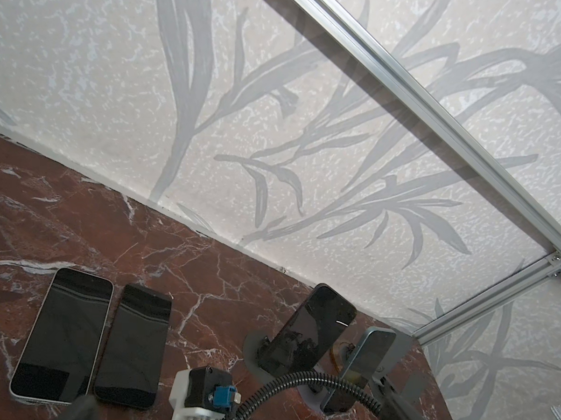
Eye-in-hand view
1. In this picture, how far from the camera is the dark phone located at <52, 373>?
Maybe 32.7 cm.
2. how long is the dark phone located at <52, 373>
close to 14.2 cm
